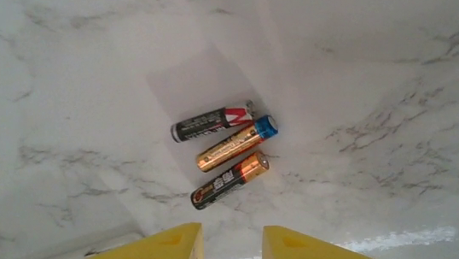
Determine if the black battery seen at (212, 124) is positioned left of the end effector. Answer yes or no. yes
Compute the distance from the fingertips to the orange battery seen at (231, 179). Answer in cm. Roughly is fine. 6 centimeters
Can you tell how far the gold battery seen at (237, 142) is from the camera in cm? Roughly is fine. 15 centimeters
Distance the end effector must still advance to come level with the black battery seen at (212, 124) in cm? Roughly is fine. 7 centimeters
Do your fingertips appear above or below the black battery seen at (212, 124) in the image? below
